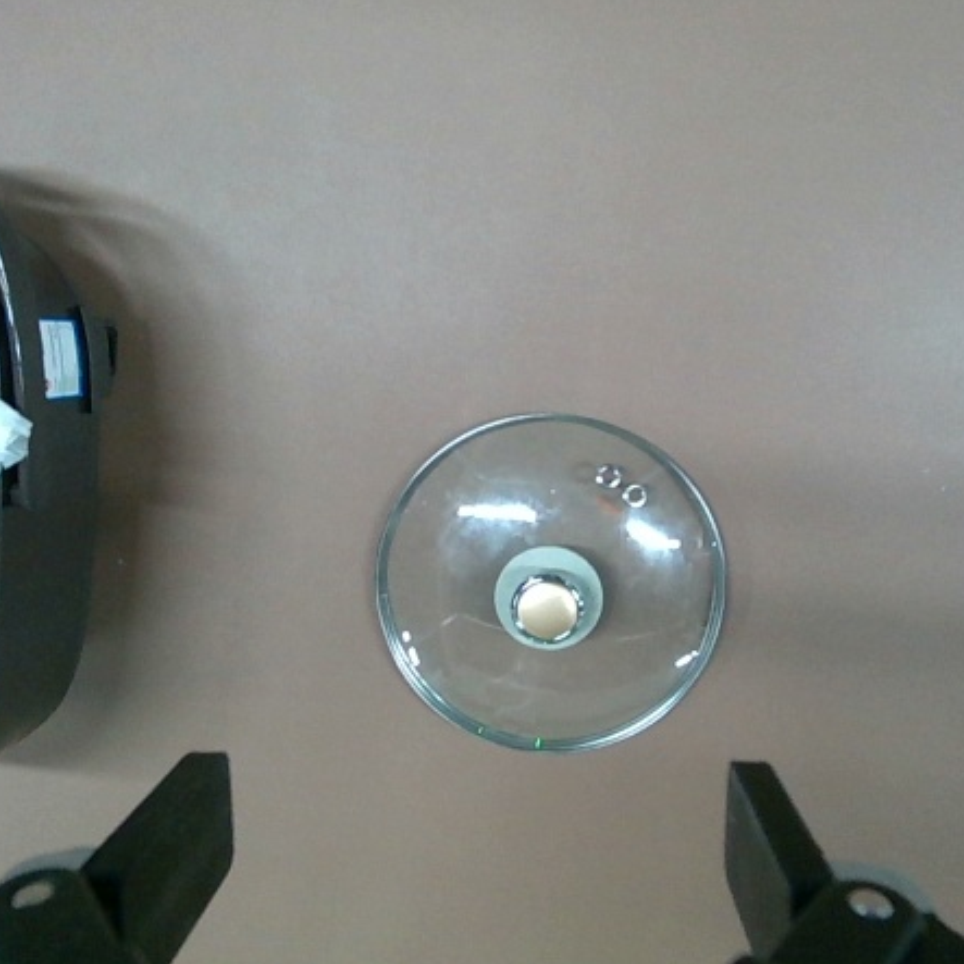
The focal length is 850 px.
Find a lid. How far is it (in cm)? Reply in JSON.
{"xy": [553, 555], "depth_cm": 55.5}
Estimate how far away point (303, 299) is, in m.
0.564
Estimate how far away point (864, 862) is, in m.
0.613
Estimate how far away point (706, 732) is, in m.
0.602
